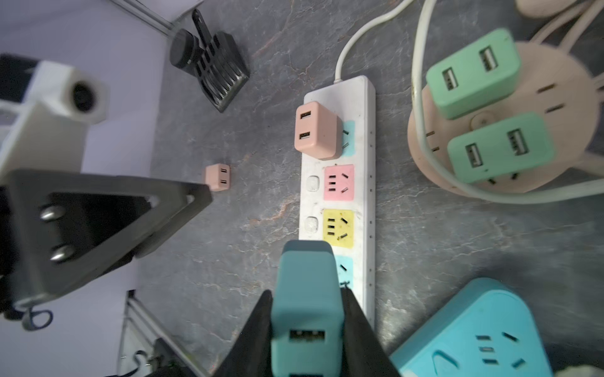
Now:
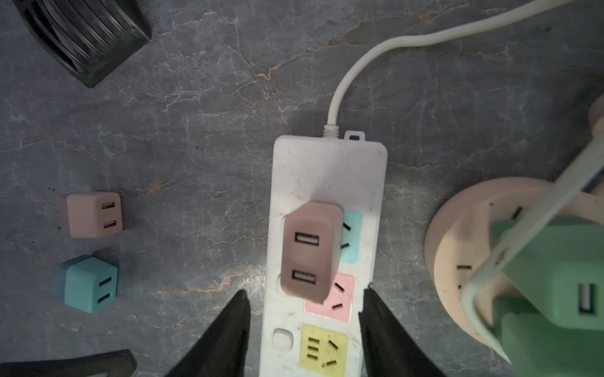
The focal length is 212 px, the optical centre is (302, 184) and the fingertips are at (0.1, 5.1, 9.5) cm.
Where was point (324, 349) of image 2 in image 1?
[338, 225]
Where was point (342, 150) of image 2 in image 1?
[339, 86]
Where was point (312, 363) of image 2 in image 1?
[331, 238]
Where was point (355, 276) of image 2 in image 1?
[354, 164]
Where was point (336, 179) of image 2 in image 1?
[337, 104]
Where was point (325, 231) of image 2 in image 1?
[314, 107]
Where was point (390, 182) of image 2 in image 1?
[384, 108]
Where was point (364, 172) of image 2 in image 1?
[353, 94]
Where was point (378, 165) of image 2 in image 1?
[361, 87]
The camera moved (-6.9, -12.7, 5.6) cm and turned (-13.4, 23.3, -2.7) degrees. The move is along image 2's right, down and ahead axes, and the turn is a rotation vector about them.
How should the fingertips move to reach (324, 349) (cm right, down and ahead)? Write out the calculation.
Match in image 1: (338, 225)
Lens distortion: small
With the camera's turn undone = (338, 225) rotated by (13.4, -23.3, 2.7) degrees = (249, 174)
Disparity in y = 174 - 349 = -175 px
Pixels from centre = 174 - 184 = -10 px
Depth = (focal length * move down - pixels from centre * move ahead) / disparity = (212 * (-12.7) - (-10) * 5.6) / (-175) = (-2692.4 - (-56)) / (-175) = -2636.4 / (-175) = 15.1 cm
Right of the camera ~ 1.6 cm
Down from the camera ~ 11.0 cm
From the fingertips = (right, down, depth) - fingertips = (1.6, 11.0, 15.1) - (0.1, 5.1, 9.5) = (1.5, 5.9, 5.6) cm
Between the fingers? no
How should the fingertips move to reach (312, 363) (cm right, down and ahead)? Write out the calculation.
Match in image 1: (331, 238)
Lens distortion: small
With the camera's turn undone = (331, 238) rotated by (13.4, -23.3, 2.7) degrees = (242, 187)
Disparity in y = 187 - 363 = -176 px
Pixels from centre = 187 - 184 = 3 px
Depth = (focal length * move down - pixels from centre * move ahead) / disparity = (212 * (-12.7) - 3 * 5.6) / (-176) = (-2692.4 - 16.8) / (-176) = -2709.2 / (-176) = 15.4 cm
Right of the camera ~ 0.7 cm
Down from the camera ~ 12.1 cm
From the fingertips = (right, down, depth) - fingertips = (0.7, 12.1, 15.4) - (0.1, 5.1, 9.5) = (0.6, 7.0, 5.9) cm
Between the fingers? no
